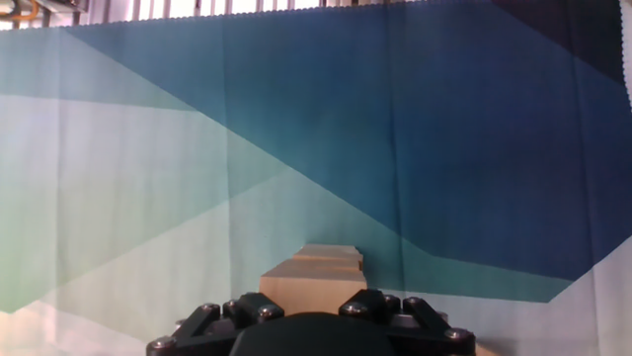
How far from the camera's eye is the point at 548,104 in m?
0.533

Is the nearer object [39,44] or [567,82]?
[567,82]

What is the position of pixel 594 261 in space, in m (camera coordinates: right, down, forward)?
(0.316, 0.100, 0.513)

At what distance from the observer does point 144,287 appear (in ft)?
1.768

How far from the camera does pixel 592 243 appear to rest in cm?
51.5

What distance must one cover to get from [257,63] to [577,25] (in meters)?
0.391

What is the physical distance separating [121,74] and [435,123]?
396 mm

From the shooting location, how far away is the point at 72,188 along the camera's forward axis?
1.824ft

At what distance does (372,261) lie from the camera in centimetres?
52.7

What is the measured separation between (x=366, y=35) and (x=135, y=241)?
380 mm

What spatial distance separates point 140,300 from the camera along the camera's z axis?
53.8cm

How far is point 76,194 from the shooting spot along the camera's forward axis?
55.5 cm

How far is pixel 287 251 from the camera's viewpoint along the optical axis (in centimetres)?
53.3

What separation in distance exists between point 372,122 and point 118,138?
0.316 m

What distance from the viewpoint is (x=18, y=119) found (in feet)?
1.866

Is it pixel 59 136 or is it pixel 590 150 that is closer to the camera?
pixel 590 150

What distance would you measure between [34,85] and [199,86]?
0.706ft

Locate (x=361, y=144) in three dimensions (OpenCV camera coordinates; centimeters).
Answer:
(5.2, -3.5, 54.1)

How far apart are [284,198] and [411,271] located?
0.566ft

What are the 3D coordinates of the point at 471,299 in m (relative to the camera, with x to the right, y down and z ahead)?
(0.176, 0.144, 0.517)
